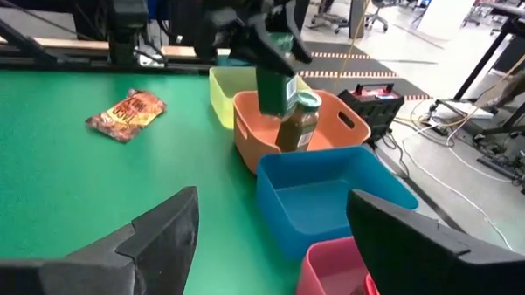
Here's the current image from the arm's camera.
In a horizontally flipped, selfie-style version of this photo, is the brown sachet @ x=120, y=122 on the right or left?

right

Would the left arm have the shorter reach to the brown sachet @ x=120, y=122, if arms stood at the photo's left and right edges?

yes

